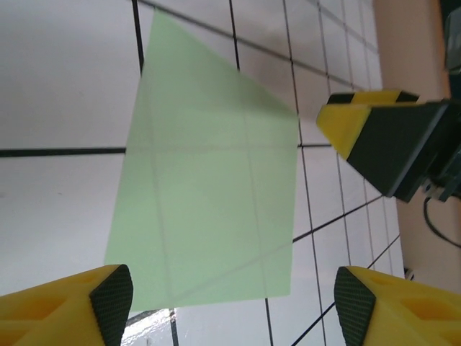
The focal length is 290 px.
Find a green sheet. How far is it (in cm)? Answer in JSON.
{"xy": [202, 230], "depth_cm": 21.1}
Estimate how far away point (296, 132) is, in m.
0.325
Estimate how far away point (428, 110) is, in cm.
15.3
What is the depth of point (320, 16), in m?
0.403
